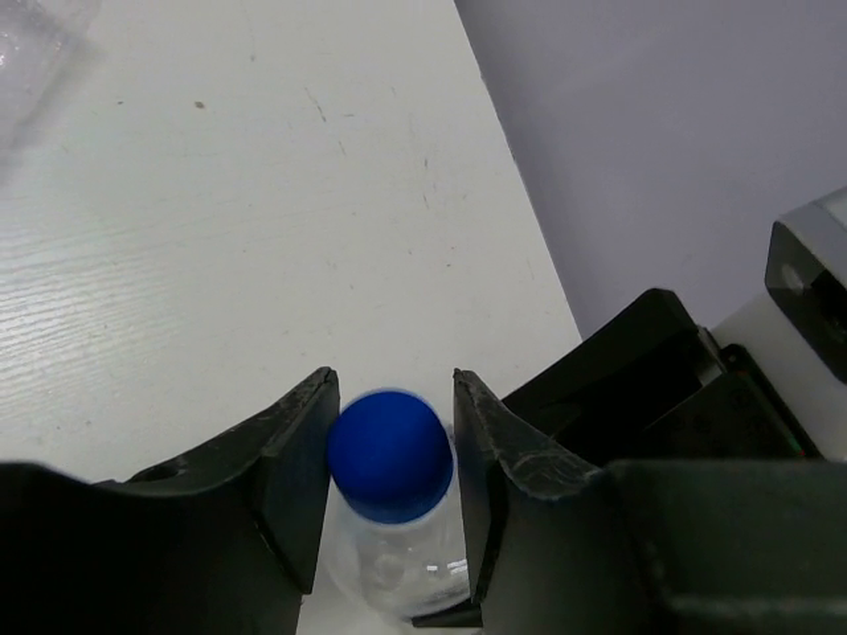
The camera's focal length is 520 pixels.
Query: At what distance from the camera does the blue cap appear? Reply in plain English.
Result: Somewhere near 12.0 cm.
